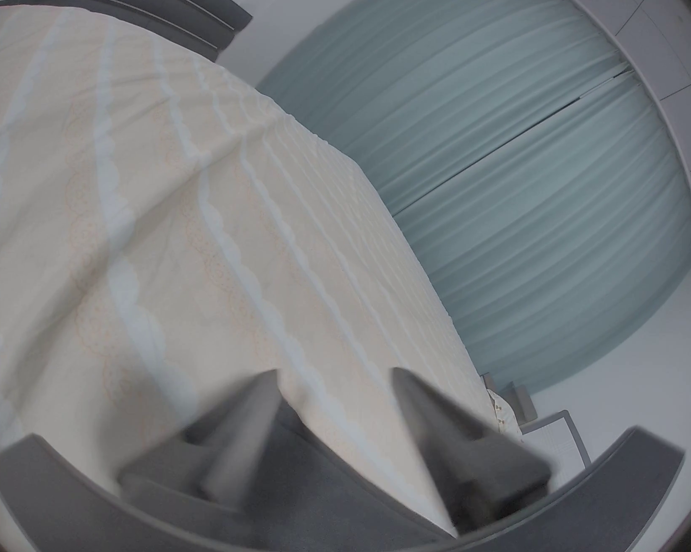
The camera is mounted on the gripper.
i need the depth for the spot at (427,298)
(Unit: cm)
71.2 centimeters
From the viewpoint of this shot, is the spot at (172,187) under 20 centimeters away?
yes
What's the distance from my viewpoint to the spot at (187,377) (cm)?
8.4 centimeters
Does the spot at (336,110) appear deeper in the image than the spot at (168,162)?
yes
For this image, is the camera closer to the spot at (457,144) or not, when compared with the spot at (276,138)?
no
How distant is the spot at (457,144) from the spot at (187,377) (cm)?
149.3 centimeters
